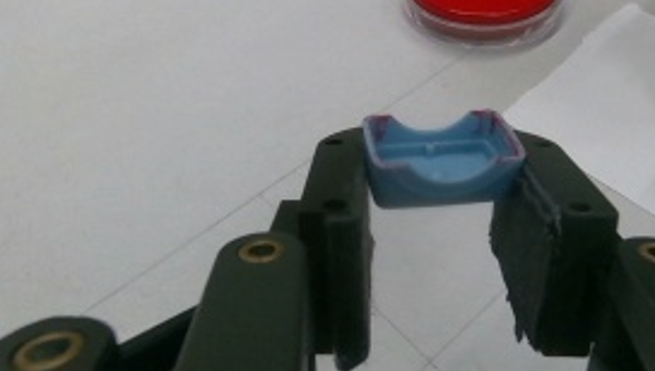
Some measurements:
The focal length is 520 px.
From the lens, the small blue cap at <441, 157> is about 0.108 m away.
From the lens, point <213, 104> is about 0.243 m away.
From the lens, point <420, 189> is about 0.102 m away.
